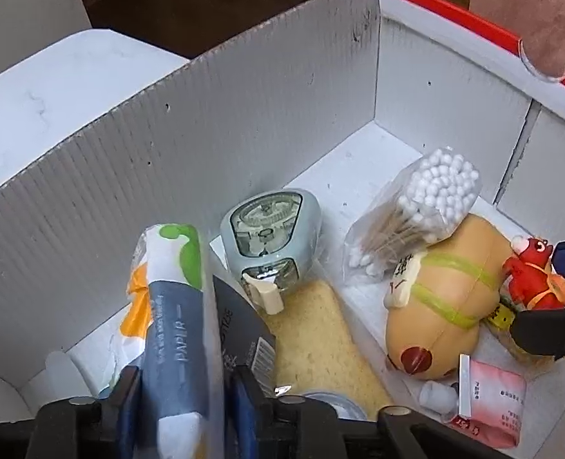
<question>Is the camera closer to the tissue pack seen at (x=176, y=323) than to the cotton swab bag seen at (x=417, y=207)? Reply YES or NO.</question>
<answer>YES</answer>
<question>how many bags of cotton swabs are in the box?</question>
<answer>just one</answer>
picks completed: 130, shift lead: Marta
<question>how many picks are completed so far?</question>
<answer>130 picks</answer>
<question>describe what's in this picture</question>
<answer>A white box holds assorted small items, including a bag of cotton swabs, a tan toy with stripes, a pale blue rounded device, a dark blue and white package and a small pink packet, with dark gripper parts at the edges.</answer>
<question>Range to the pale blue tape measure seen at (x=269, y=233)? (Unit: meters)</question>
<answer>0.22 m</answer>
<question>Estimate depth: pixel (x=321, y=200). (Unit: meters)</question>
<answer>0.28 m</answer>
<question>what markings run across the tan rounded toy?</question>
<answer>It has yellow-green stripes running across it.</answer>
